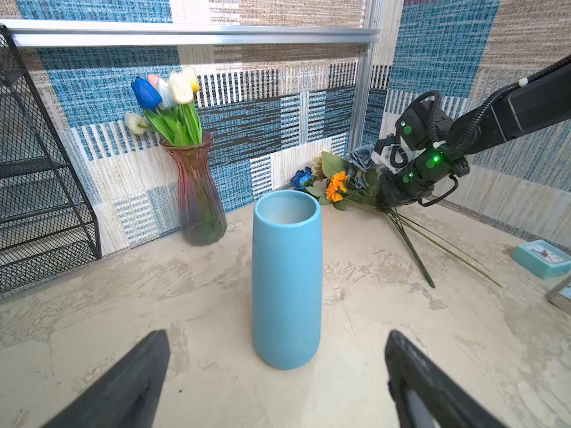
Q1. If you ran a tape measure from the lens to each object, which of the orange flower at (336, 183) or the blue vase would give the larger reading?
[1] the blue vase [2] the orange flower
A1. 2

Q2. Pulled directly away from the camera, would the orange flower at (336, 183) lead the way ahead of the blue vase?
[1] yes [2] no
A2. 1

